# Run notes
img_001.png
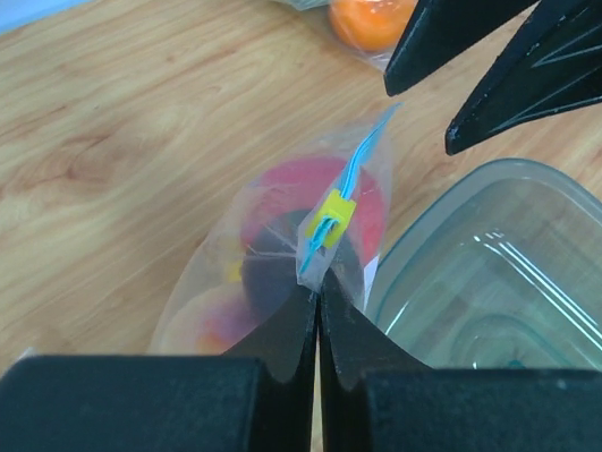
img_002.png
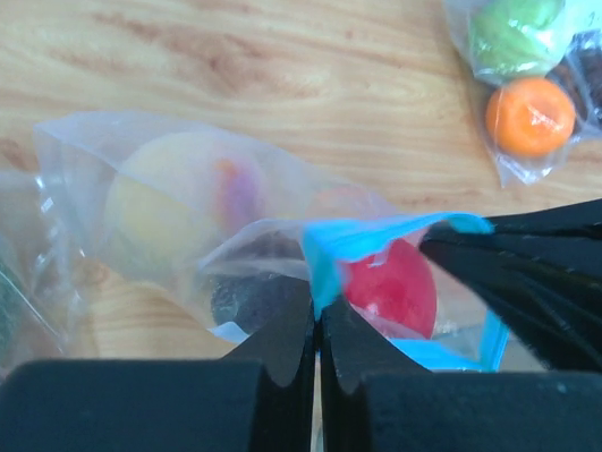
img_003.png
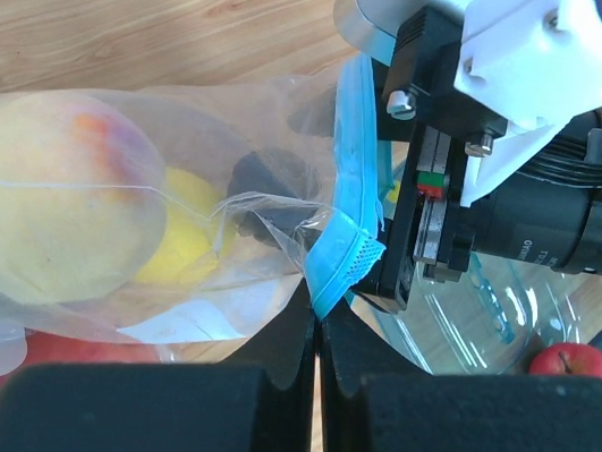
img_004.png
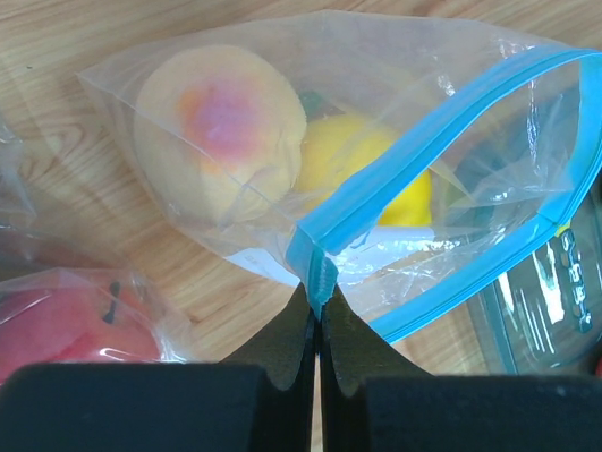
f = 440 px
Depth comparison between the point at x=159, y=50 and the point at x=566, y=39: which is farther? the point at x=566, y=39
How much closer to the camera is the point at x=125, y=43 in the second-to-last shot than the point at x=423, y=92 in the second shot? 17.5 centimeters
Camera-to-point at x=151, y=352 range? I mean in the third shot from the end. 29.5 centimeters
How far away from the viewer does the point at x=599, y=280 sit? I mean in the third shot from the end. 12.4 centimeters
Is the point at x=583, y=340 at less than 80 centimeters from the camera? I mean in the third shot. yes
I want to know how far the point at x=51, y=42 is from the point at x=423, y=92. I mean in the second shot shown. 32.7 centimeters
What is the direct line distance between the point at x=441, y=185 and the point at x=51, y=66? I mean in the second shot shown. 33.9 centimeters
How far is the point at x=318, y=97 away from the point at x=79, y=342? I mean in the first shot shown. 28.9 centimeters
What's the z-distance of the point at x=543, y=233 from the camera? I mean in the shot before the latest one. 14.2 centimeters
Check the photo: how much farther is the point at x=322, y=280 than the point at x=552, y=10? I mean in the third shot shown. 4.9 centimeters
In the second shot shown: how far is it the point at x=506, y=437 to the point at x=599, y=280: 12.0 centimeters
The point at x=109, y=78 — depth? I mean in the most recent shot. 22.4 centimeters
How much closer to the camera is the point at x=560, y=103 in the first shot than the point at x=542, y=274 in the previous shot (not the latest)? 28.5 centimeters
